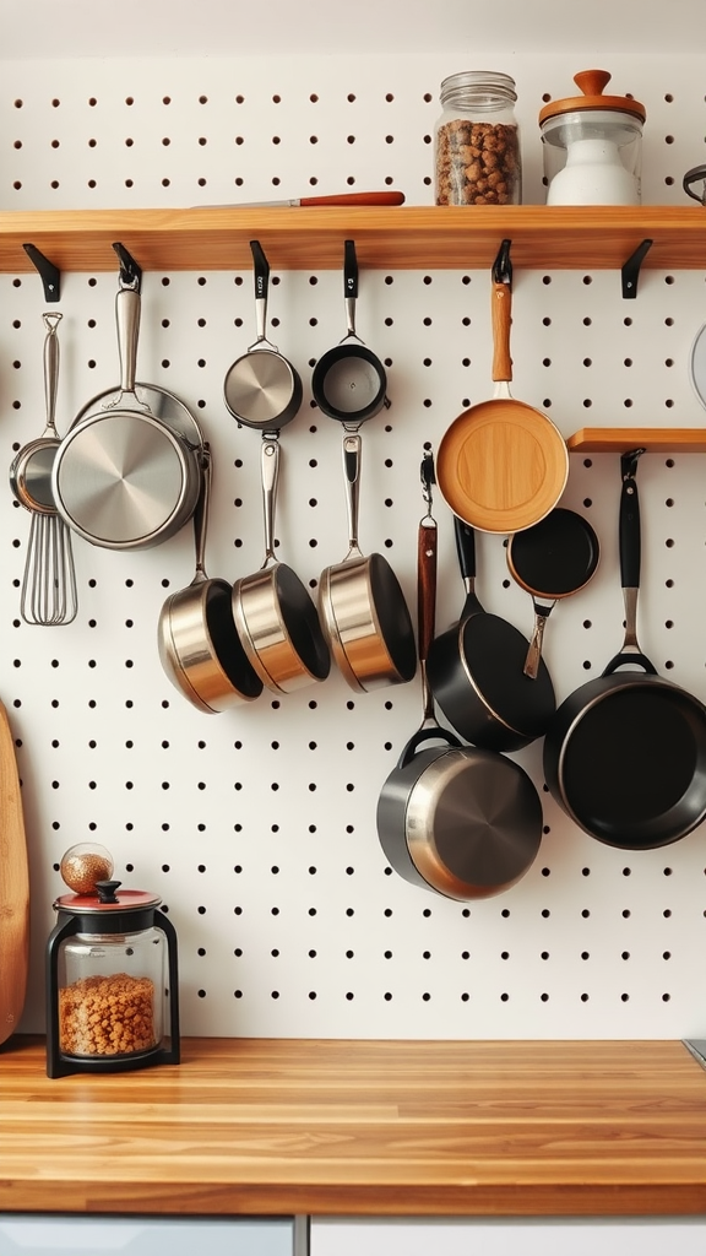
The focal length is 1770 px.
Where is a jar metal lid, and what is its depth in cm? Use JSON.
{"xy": [97, 905], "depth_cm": 169.4}
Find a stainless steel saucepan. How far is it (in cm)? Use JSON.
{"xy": [128, 460], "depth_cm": 172.4}
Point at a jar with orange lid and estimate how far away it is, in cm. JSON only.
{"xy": [593, 146], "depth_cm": 170.2}
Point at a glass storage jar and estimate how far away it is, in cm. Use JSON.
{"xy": [112, 984], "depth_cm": 171.7}
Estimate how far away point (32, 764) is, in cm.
181.4
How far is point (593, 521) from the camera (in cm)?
180.5
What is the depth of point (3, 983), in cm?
175.3
